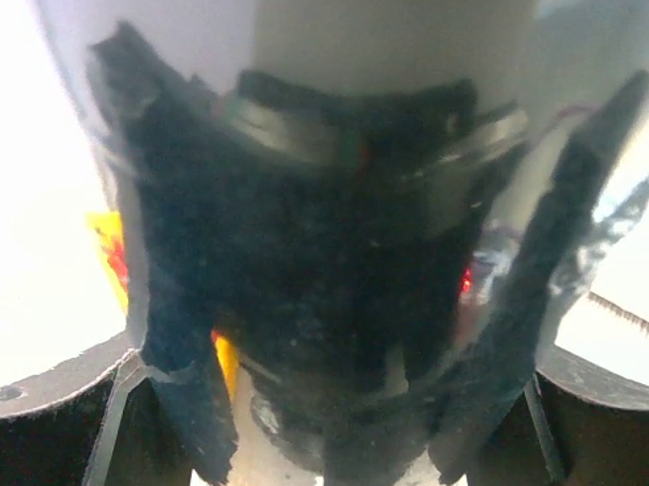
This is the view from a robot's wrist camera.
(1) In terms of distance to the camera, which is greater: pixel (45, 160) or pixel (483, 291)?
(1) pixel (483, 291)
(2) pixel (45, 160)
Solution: 2
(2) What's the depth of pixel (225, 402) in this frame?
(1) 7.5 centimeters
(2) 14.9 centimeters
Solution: 1
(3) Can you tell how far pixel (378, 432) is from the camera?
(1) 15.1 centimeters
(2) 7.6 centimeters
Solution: 2
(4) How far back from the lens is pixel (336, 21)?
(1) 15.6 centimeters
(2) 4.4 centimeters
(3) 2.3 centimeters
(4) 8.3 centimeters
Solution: 2
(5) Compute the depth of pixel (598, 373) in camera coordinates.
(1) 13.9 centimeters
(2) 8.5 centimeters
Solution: 2
